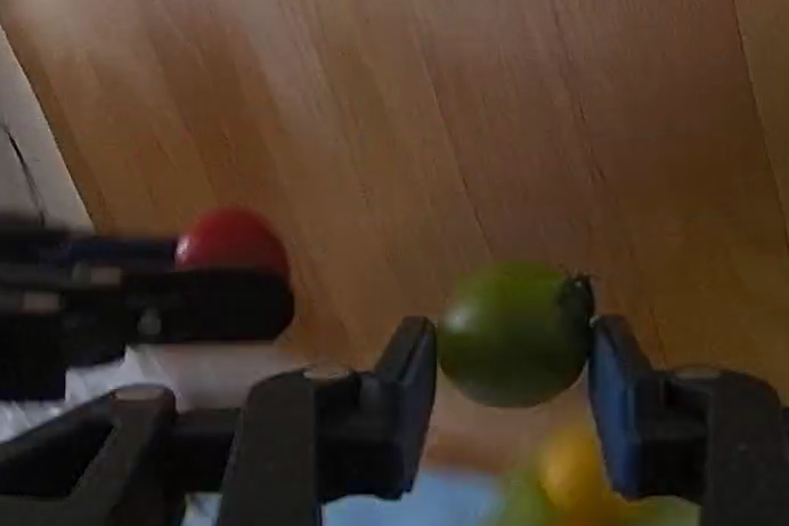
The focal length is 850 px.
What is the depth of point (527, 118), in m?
0.44
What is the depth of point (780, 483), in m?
0.07
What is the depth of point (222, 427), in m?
0.09
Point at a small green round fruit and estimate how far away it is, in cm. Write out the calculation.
Position in the image: (513, 322)
Edge pixels: (510, 407), (519, 263)
Size in the image = √((519 - 510)² + (407 - 263)²) = 144 px
True size ≈ 2.4 cm
Depth = focal length · true size / size in the image = 850 · 2.4 / 144 = 14.2 cm
